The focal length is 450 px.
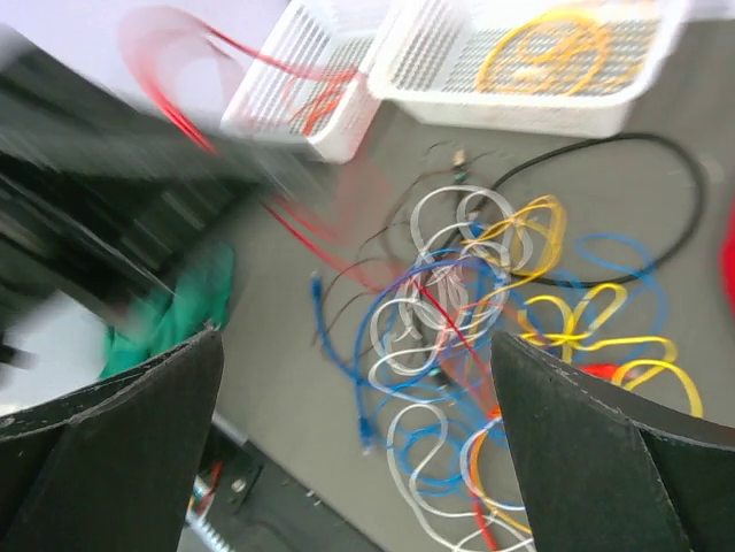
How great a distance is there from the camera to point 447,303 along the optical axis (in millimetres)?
535

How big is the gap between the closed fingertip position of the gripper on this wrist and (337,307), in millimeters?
473

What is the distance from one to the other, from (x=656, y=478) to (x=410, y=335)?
48.2cm

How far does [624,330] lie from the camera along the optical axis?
1.435ft

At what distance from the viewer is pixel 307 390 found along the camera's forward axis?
0.590m

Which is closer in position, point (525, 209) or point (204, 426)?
point (204, 426)

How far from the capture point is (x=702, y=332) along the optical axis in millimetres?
406

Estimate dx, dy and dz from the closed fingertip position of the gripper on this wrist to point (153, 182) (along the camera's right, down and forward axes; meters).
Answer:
(-0.074, -0.056, 0.014)

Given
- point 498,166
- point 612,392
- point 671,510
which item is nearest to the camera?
point 671,510

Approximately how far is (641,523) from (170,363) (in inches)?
3.98

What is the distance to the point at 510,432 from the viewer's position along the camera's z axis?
129 millimetres

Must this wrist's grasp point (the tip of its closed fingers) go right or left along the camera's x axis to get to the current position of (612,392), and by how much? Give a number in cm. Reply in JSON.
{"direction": "right", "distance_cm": 5.5}

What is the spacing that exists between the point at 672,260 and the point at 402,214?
32.3cm

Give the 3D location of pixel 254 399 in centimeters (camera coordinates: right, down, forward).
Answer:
(-15.7, 16.7, 62.6)

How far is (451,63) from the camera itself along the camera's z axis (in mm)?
693

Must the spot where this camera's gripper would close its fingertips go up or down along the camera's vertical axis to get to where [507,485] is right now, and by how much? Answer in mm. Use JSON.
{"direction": "down", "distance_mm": 179}

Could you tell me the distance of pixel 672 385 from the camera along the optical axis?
0.401 m

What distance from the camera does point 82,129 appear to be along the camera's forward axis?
148 millimetres

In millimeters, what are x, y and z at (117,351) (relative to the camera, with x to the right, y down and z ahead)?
(-394, 113, 704)

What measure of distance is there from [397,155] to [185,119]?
0.550m

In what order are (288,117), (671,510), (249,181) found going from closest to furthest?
(671,510) < (249,181) < (288,117)

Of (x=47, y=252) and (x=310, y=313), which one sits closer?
(x=47, y=252)

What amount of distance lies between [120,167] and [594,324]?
1.441ft

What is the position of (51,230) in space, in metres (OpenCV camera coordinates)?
(-0.116, -0.018, 0.163)

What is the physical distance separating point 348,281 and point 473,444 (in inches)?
10.75

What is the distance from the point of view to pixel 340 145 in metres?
0.673

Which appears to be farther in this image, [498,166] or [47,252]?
[498,166]
